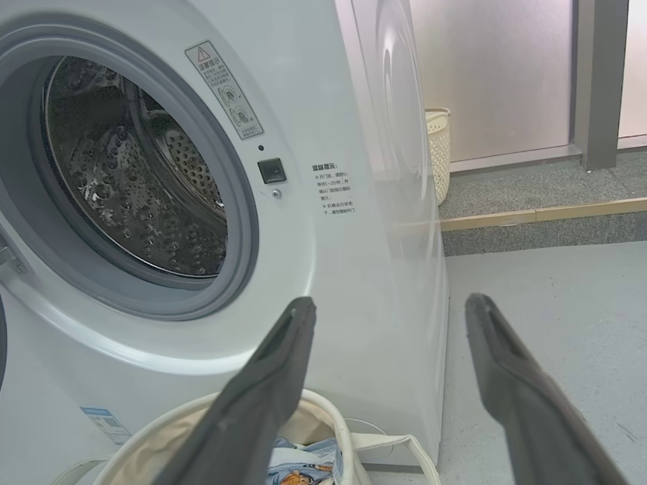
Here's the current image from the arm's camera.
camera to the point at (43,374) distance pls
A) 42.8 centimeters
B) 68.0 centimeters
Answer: B)
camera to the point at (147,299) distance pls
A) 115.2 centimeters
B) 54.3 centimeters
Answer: B)
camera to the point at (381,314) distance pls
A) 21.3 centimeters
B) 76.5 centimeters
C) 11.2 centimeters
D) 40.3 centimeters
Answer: D)
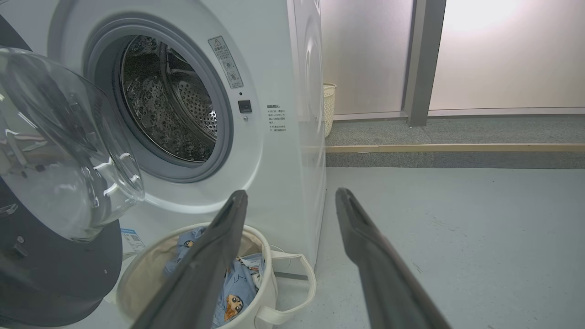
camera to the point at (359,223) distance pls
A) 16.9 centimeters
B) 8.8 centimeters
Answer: B)
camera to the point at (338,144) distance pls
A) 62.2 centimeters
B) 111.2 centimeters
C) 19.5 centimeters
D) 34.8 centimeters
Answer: B)
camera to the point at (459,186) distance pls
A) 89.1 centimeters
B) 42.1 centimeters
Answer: A)
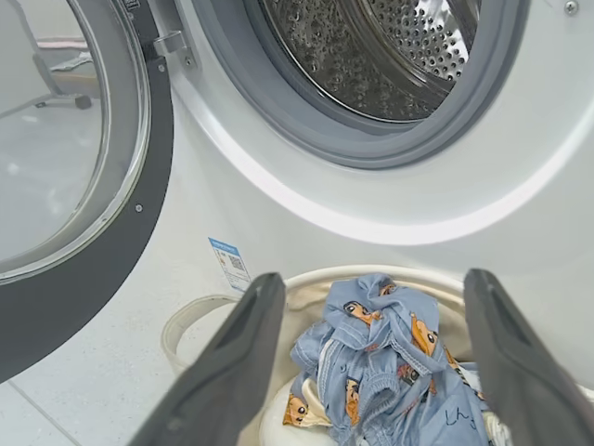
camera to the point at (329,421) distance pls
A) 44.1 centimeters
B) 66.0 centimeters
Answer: A)
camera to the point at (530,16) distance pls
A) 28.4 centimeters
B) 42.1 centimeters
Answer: A)
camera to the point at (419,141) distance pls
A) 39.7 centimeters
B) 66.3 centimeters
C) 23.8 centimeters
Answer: A)
